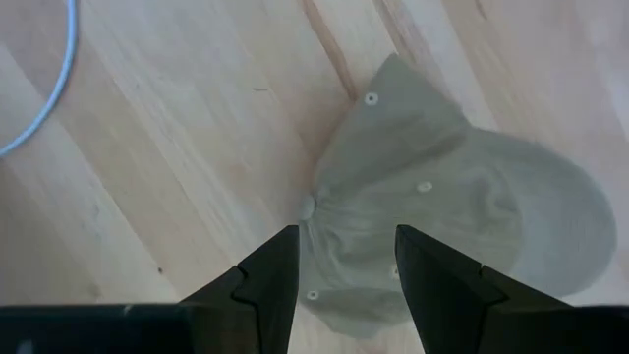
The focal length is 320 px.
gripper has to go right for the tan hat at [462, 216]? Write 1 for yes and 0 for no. 1
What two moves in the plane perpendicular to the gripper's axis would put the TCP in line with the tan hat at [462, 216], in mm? You'd move 81mm to the right and 34mm down.
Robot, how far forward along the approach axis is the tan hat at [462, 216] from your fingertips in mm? Close to 83mm.
